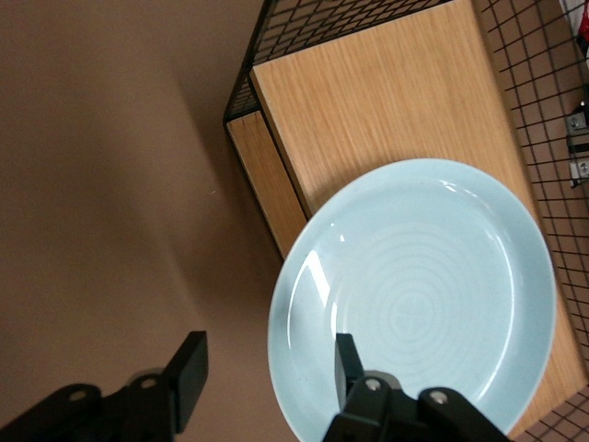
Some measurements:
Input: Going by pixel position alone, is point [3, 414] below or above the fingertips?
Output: Below.
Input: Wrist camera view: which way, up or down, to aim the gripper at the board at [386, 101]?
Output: Up.
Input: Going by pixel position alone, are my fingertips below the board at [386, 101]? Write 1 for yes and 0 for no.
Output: 1.
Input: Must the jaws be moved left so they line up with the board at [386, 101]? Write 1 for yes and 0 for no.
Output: 0
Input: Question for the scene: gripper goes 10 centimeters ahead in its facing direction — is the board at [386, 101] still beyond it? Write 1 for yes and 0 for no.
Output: 0
